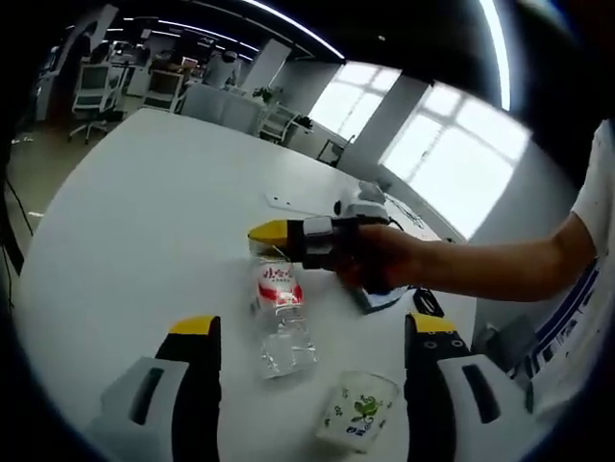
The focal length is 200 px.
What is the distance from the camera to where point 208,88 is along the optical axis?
2.306 ft

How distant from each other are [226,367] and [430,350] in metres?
0.17

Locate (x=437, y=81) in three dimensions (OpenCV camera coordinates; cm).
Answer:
(193.1, -227.8, 204.7)

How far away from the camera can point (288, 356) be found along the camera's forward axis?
0.534ft

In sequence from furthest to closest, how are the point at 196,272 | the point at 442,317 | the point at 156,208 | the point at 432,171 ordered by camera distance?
the point at 432,171, the point at 442,317, the point at 156,208, the point at 196,272

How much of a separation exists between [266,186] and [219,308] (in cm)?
36.7

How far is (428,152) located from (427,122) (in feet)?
1.62

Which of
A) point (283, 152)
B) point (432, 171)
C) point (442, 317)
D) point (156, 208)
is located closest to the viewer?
point (156, 208)

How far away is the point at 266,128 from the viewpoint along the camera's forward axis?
113.73 inches

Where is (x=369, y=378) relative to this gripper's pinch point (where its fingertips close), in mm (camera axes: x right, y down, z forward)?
(56, 92, 24)

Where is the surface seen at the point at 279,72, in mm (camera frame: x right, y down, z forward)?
(-1130, -5204, 5217)

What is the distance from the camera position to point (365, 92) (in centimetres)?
313.6

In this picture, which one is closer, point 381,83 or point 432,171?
point 432,171

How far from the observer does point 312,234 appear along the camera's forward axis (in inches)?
8.99

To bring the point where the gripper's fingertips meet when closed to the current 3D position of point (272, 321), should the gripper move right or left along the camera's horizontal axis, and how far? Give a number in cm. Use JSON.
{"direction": "left", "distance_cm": 3.6}

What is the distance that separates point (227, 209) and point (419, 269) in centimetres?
32.0

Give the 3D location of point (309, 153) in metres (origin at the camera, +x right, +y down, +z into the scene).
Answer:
(-0.056, -1.370, 3.517)

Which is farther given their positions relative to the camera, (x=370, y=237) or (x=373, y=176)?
(x=373, y=176)

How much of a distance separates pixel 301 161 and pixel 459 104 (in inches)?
108.33

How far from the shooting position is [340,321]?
0.28m

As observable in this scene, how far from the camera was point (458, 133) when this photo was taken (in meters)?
1.96

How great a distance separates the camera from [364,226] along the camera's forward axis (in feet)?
0.82

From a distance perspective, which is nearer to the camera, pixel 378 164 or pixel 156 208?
pixel 156 208

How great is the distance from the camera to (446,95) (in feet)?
6.63

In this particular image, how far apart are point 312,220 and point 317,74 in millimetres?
5578

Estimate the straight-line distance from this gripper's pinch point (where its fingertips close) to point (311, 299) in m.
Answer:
0.17

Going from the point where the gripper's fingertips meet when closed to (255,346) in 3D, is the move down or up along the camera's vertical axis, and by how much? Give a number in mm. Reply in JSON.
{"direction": "down", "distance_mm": 74}
